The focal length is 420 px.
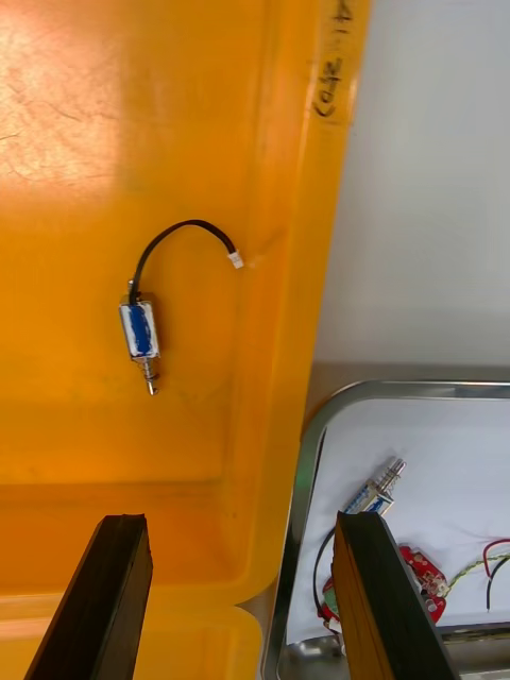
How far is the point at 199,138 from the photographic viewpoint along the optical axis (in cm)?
18.8

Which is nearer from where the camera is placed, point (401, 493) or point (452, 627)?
point (401, 493)

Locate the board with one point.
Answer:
[420,574]

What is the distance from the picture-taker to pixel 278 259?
0.508 feet

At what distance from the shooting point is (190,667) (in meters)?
0.31

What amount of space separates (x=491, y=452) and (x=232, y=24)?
11.47 inches

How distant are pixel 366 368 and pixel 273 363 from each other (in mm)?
104

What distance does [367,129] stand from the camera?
0.20 meters

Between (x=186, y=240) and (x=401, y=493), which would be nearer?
(x=186, y=240)

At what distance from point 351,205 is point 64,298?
0.493 ft

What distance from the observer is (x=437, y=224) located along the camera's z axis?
0.22 metres

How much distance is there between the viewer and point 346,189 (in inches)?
8.18

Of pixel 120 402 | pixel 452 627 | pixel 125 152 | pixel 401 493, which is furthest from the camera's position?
pixel 452 627

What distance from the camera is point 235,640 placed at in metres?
0.21

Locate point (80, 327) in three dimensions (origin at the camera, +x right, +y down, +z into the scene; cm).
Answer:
(-8.3, -0.1, 21.1)

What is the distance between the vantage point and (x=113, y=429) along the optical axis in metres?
0.23

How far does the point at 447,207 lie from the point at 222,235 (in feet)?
0.39

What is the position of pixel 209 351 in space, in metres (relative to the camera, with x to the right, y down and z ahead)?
(-0.019, 0.011, 0.224)
